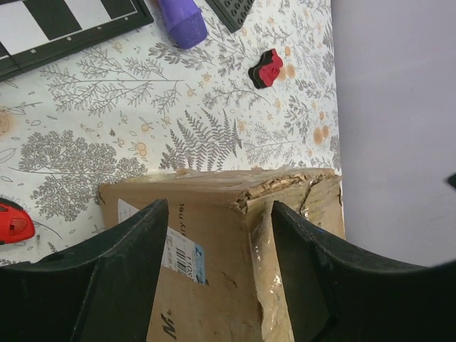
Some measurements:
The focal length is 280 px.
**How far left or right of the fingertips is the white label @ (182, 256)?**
Left 2.5 cm

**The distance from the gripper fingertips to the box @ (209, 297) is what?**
About 6.2 cm

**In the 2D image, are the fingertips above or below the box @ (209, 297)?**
Above

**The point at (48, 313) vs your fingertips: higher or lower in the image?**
Lower

